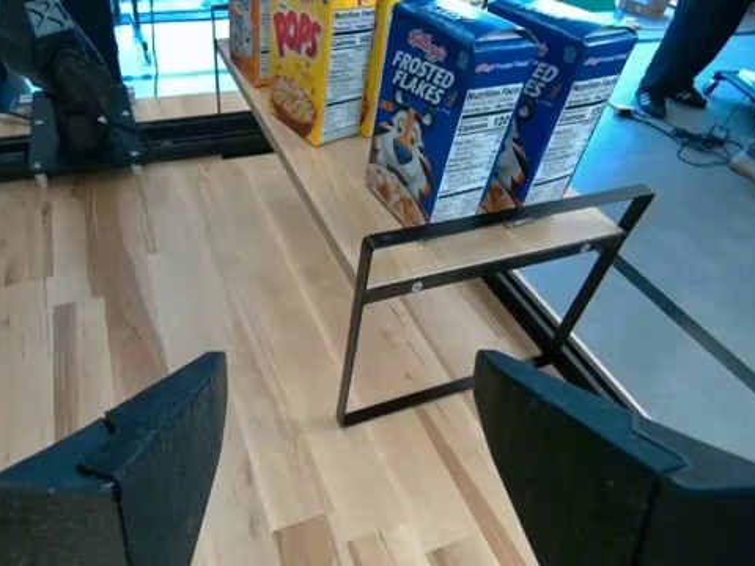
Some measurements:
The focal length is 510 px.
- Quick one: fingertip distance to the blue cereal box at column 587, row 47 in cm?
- 24.3 cm
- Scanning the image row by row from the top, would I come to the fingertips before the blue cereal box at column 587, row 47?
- no
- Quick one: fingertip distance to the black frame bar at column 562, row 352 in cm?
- 39.3 cm
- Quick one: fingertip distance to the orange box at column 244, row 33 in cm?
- 43.8 cm
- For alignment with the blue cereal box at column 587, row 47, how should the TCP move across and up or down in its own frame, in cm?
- 13.1 cm right / 7.8 cm up
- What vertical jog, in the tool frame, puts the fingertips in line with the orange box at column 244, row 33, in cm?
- 10.7 cm up
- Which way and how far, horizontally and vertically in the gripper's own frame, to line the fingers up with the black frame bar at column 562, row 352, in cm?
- 20.7 cm right / 15.5 cm down
